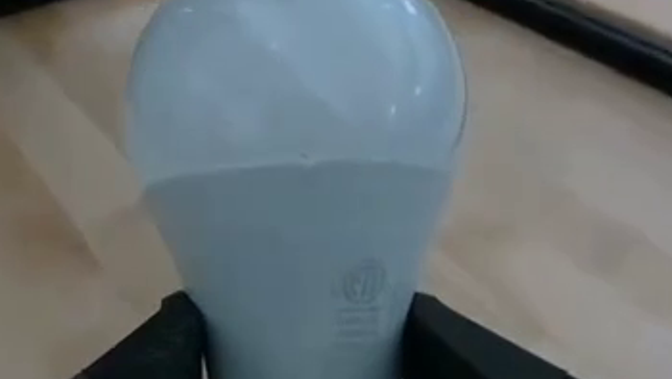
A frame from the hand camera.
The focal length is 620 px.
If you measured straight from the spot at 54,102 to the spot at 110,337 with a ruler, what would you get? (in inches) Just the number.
6.9
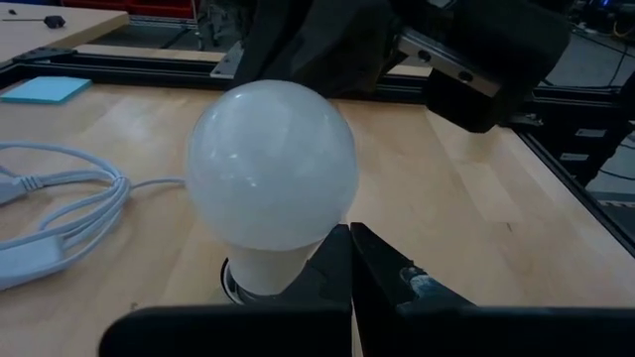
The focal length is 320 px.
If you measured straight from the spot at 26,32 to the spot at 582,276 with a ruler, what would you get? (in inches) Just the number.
38.1
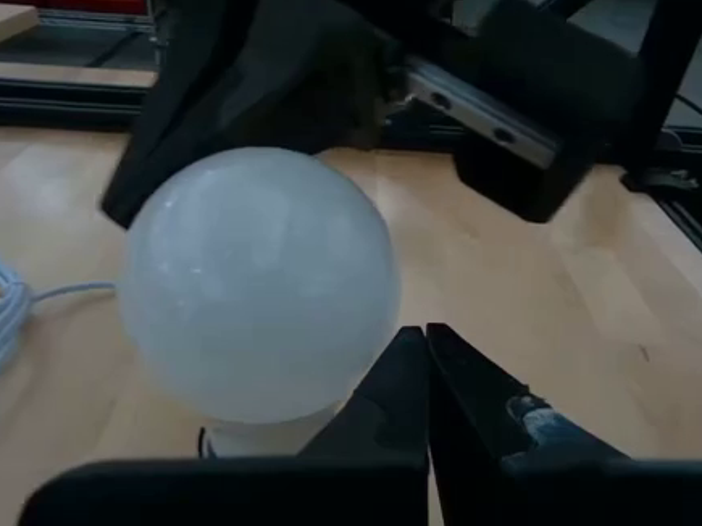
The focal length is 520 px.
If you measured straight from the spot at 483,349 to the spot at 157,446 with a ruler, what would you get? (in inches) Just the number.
6.8
